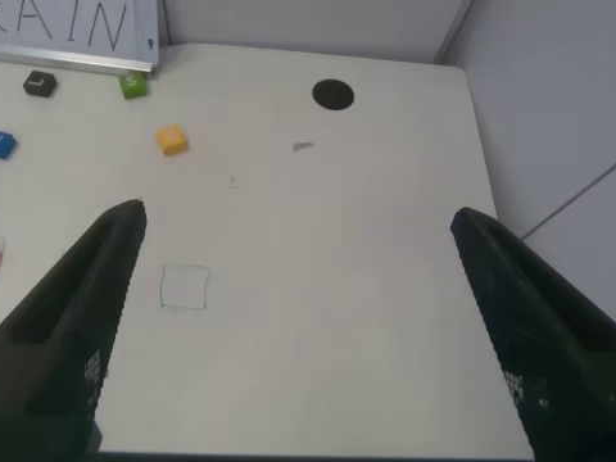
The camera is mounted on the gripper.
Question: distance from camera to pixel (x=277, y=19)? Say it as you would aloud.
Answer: five hundred eighty-four millimetres

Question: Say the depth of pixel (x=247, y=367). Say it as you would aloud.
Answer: four hundred three millimetres

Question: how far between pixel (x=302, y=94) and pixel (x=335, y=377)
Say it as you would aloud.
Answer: three hundred seventy-eight millimetres

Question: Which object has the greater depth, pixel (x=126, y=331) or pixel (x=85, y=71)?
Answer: pixel (x=85, y=71)

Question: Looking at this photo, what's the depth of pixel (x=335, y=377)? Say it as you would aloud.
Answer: four hundred twelve millimetres

